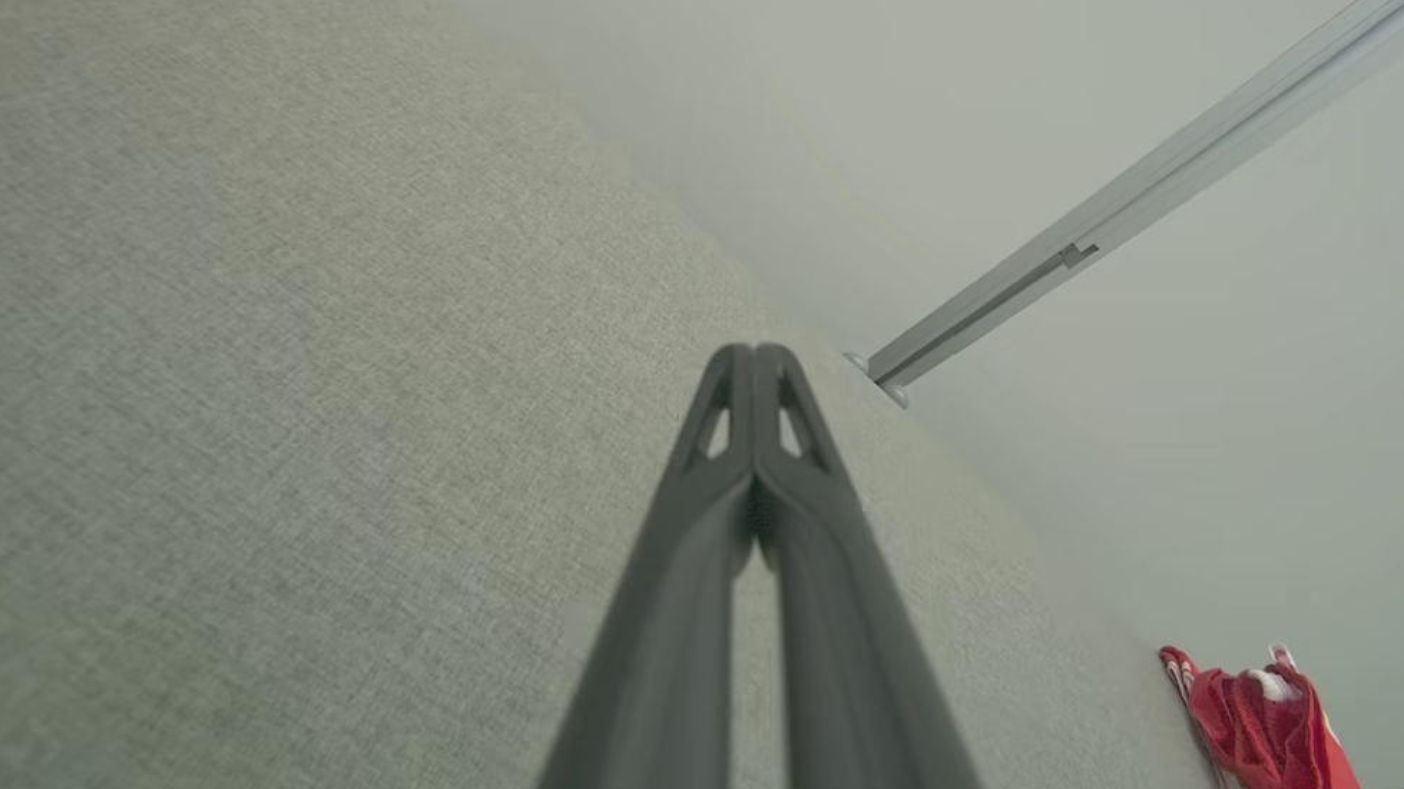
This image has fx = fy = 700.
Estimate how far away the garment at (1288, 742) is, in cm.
45.1
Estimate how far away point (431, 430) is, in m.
0.214
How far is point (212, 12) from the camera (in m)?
0.261
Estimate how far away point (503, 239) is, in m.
0.291
